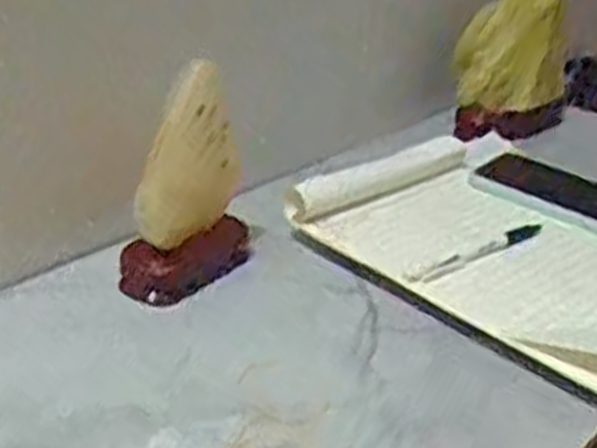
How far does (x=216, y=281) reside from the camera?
665mm

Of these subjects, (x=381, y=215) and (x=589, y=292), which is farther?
(x=381, y=215)

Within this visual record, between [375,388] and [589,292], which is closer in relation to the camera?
[375,388]

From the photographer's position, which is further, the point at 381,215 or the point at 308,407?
the point at 381,215

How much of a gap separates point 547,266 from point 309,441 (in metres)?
0.248

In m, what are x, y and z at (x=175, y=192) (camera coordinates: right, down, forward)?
(-0.077, -0.020, 0.636)

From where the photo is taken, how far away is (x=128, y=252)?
0.641 meters

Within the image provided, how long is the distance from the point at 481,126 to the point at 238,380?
19.40 inches

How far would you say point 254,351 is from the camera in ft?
1.950

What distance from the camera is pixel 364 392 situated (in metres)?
0.562

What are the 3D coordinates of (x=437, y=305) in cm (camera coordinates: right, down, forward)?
(8.8, 5.2, 63.4)

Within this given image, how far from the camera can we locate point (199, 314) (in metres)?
0.632

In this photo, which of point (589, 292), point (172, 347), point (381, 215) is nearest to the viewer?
point (172, 347)

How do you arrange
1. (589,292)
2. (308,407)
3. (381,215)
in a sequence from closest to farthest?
(308,407) < (589,292) < (381,215)

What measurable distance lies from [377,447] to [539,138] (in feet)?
1.806

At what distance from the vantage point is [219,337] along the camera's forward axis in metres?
0.610

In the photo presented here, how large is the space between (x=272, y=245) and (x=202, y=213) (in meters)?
0.065

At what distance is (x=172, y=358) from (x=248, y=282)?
0.091 meters

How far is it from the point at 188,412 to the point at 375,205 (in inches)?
10.84

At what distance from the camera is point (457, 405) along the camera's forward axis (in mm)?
561

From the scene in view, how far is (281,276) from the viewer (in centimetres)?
67.7

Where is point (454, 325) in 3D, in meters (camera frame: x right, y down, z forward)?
(0.097, 0.063, 0.619)

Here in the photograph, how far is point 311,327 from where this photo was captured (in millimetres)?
625
